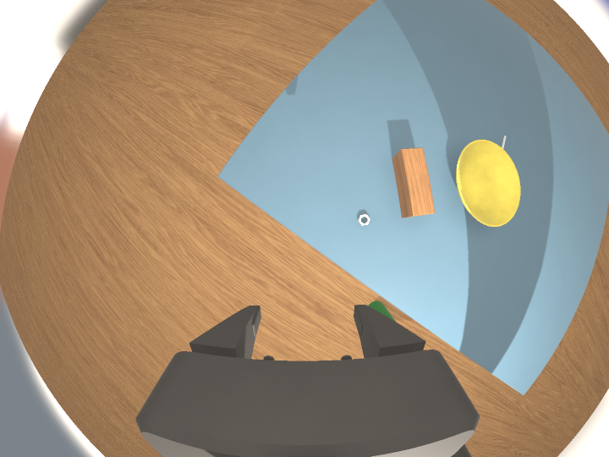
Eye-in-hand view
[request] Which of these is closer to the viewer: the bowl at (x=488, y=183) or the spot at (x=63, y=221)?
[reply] The bowl at (x=488, y=183).
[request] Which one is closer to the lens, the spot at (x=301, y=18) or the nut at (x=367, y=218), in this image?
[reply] The nut at (x=367, y=218).
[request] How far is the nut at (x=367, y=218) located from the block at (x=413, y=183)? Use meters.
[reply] 0.089 m.
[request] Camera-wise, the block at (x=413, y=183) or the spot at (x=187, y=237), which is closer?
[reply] The block at (x=413, y=183).
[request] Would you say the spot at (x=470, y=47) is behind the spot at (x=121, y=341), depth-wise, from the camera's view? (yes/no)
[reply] No.
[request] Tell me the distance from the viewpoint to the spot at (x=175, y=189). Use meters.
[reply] 1.175 m.
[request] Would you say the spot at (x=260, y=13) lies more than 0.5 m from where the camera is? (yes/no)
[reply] Yes.
